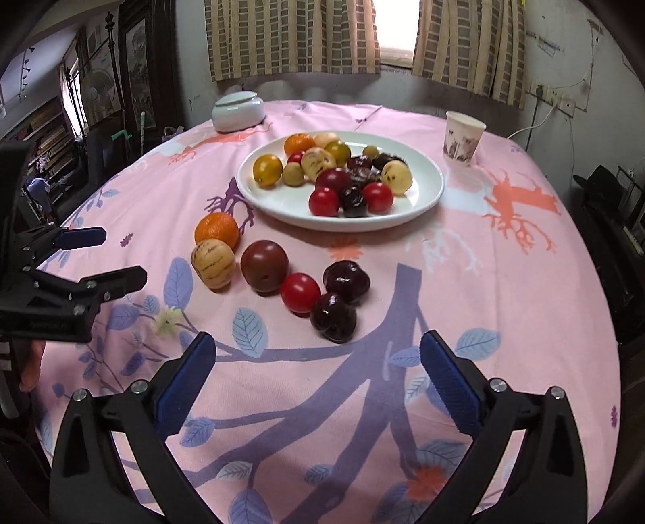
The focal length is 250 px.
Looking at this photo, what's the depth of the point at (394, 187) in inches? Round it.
10 in
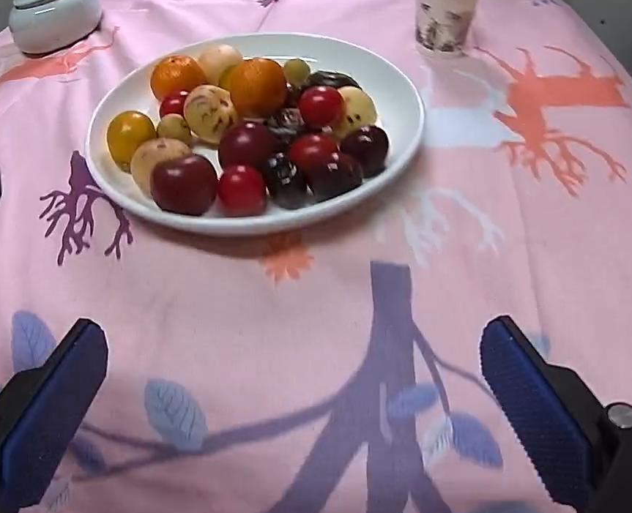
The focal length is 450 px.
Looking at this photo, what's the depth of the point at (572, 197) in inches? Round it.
11 in
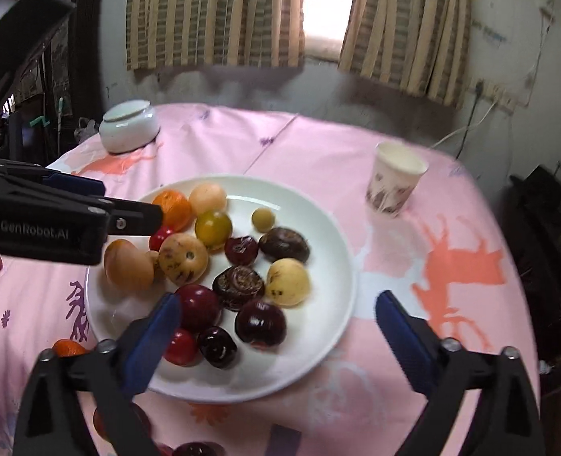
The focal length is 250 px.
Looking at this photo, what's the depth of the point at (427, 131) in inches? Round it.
33 in
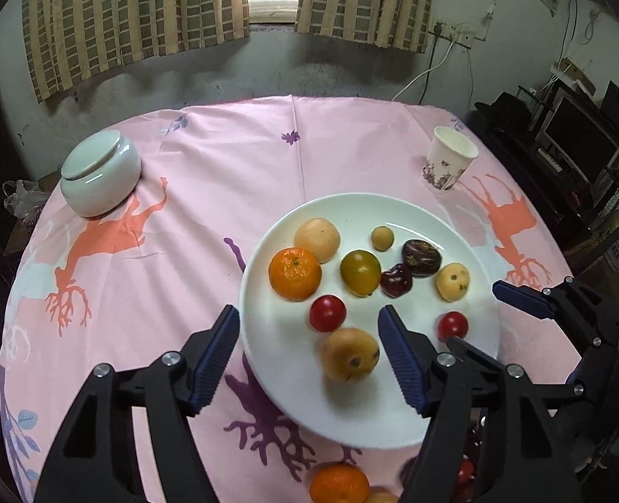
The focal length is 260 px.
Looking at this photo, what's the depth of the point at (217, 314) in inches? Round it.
9 in
